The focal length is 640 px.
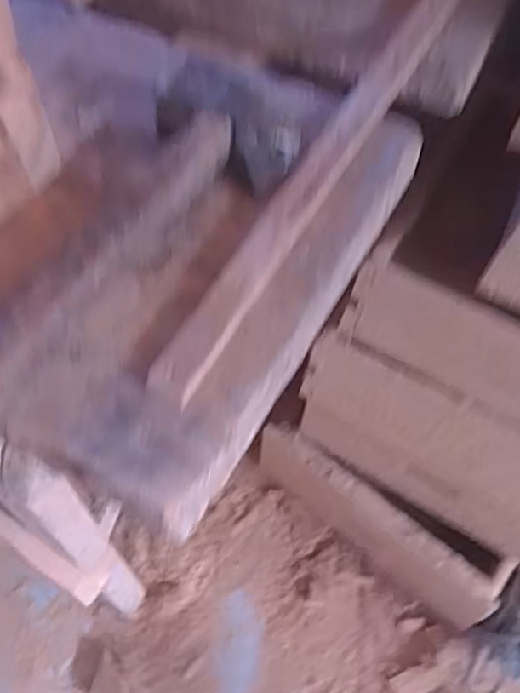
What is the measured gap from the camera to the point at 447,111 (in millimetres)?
500

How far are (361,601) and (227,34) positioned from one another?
753 millimetres

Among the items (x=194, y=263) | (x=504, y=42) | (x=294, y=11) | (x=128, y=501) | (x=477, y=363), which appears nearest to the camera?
(x=128, y=501)

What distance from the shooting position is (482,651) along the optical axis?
2.789 feet

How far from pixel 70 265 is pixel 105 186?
0.245ft

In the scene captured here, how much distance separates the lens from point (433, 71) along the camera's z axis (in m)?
0.475

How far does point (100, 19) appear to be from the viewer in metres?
0.508

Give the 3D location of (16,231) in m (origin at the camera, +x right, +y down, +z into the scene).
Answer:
(-0.140, -0.066, 0.361)

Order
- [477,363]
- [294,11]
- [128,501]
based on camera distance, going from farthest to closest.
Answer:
[477,363] → [294,11] → [128,501]

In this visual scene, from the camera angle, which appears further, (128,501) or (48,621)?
(48,621)

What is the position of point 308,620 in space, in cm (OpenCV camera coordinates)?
(6.7, 38.0, 90.4)

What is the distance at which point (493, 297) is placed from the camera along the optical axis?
59.5cm

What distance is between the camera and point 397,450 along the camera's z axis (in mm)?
782

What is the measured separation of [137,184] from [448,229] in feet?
2.084

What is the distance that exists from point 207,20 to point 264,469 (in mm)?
657

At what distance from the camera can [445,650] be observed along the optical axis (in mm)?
881

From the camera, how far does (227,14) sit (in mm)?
548

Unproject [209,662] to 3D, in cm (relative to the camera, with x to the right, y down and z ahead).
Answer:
(-6.9, 42.8, 87.8)

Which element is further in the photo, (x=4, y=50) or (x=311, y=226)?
(x=311, y=226)

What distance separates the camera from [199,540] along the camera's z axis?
0.954m

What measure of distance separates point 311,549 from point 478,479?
12.38 inches

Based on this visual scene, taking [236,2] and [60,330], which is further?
[236,2]

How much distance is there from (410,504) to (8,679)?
580 millimetres
